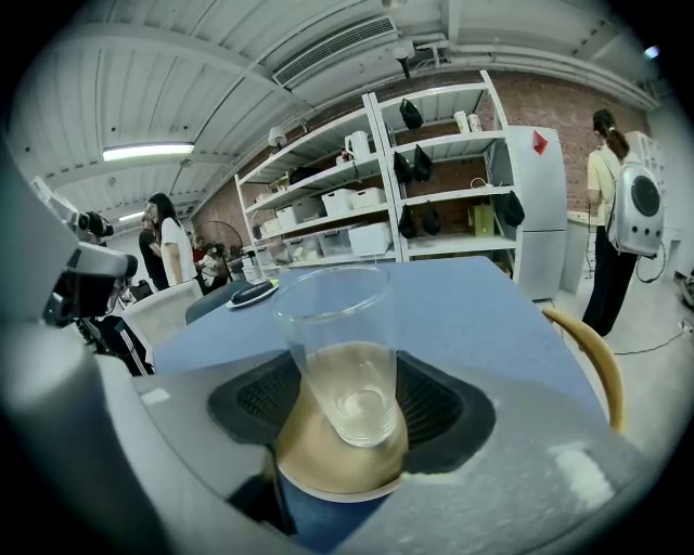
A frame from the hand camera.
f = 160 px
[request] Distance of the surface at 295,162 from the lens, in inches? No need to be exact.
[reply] 70 inches
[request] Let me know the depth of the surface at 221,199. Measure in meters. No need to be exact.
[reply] 3.13 meters
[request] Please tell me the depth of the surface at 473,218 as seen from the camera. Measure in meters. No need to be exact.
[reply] 1.23 meters
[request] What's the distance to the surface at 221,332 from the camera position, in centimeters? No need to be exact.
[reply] 31 centimeters
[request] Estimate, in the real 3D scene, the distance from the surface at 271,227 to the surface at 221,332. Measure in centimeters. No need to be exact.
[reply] 184 centimeters
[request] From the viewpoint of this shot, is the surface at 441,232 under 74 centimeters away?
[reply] No
